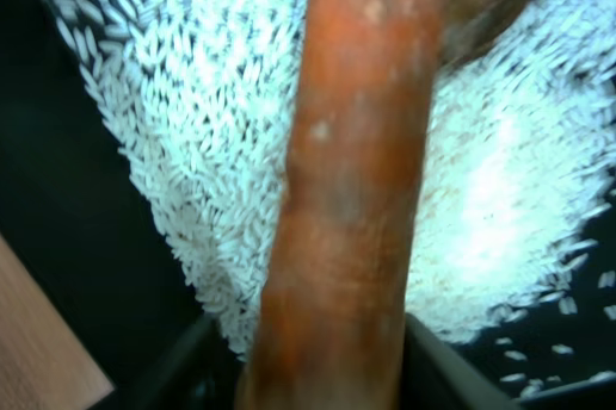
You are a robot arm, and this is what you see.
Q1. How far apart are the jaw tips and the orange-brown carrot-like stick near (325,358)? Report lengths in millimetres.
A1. 20 millimetres

